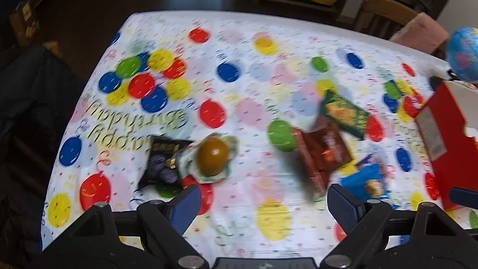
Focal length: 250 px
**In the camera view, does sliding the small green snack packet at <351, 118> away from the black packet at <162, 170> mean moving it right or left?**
right

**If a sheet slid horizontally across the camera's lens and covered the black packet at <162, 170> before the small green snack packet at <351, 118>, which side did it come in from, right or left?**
left

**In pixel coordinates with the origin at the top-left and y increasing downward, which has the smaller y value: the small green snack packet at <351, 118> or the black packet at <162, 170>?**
the small green snack packet

